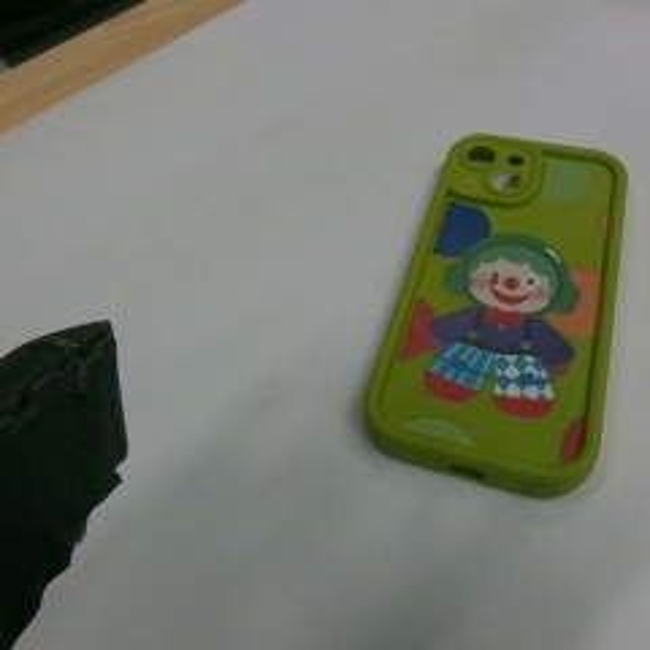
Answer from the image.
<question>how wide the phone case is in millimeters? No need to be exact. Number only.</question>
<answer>74</answer>
